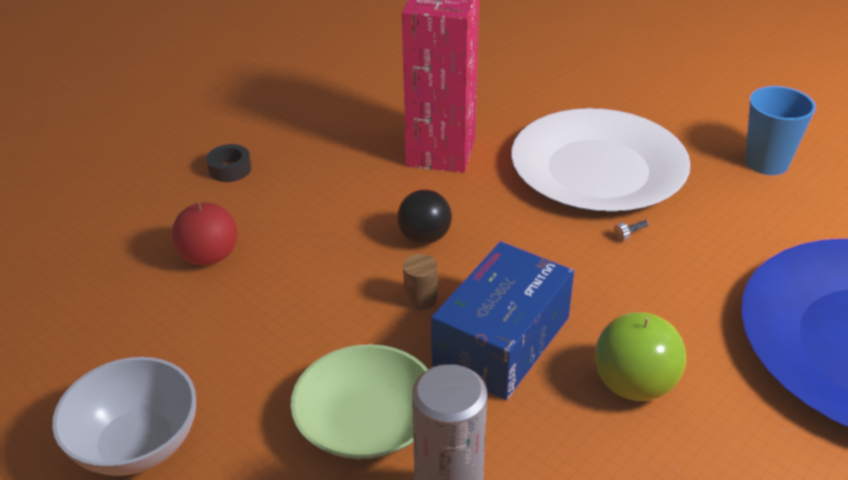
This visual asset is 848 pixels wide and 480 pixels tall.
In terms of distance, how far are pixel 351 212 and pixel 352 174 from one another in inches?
2.76

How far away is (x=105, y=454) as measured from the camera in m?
0.803

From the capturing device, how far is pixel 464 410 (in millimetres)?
667

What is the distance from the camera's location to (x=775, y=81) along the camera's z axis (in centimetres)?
125.2

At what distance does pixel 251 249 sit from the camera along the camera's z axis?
1008 mm

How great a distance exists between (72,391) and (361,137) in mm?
488

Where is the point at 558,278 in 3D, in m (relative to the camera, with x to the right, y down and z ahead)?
(0.122, 0.035, 0.875)

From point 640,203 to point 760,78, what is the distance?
0.352m

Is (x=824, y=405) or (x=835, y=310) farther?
(x=835, y=310)

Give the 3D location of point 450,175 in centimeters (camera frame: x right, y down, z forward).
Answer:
(3.0, -7.4, 110.3)

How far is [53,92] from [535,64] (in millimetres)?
631

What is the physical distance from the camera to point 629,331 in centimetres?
81.3

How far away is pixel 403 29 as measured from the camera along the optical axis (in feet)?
3.294

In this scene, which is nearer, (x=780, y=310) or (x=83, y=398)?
(x=83, y=398)

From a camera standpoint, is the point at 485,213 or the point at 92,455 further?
the point at 485,213

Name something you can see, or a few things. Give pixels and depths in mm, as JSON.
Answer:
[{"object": "cup", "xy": [773, 132], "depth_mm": 1053}]

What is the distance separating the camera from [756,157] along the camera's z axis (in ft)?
3.571

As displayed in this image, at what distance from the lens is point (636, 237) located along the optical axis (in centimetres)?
101.5
